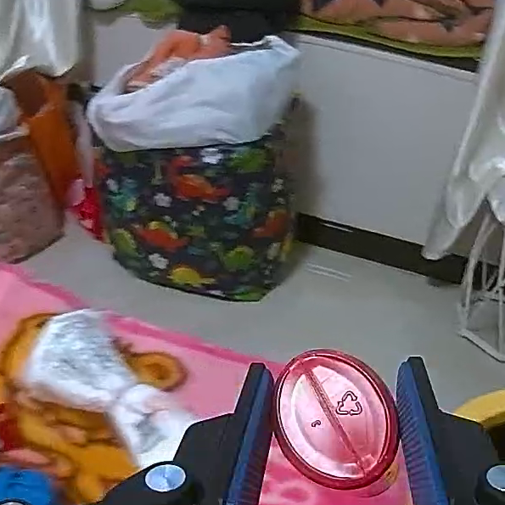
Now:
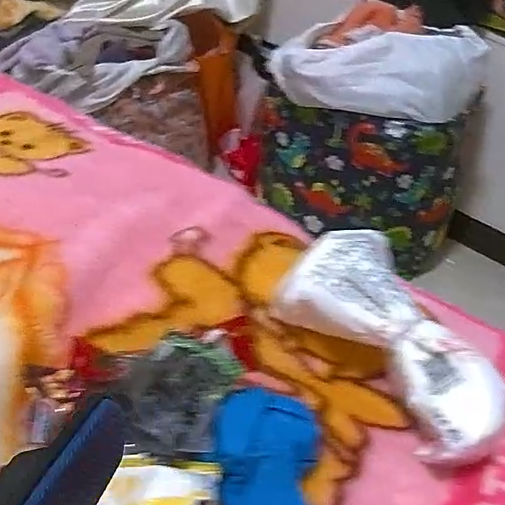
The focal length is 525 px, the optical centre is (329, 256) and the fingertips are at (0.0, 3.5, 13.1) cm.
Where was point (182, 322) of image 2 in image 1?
out of view
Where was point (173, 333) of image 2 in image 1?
out of view
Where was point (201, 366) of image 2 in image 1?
out of view
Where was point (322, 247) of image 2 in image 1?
[48, 333]
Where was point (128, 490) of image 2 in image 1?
out of view
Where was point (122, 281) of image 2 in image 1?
out of view
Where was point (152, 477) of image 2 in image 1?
out of view
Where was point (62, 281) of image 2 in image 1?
out of view
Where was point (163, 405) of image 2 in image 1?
out of view
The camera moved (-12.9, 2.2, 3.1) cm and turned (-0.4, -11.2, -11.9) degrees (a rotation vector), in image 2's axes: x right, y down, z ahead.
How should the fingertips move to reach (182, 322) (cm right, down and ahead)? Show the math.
Same point in image 1: out of view, so can't triangulate
Estimated depth ≈ 30.2 cm
Right of the camera ≈ -8.8 cm
Down from the camera ≈ 4.0 cm
Offset = (right, down, depth) − fingertips = (-8.8, 4.0, 30.2) − (0.0, 3.5, 13.1) = (-8.8, 0.5, 17.1) cm
Between the fingers? no
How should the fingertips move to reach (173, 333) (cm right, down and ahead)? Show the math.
Same point in image 1: out of view, so can't triangulate
Estimated depth ≈ 27.5 cm
Right of the camera ≈ -8.5 cm
Down from the camera ≈ 4.2 cm
Offset = (right, down, depth) − fingertips = (-8.5, 4.2, 27.5) − (0.0, 3.5, 13.1) = (-8.5, 0.7, 14.4) cm
Between the fingers? no
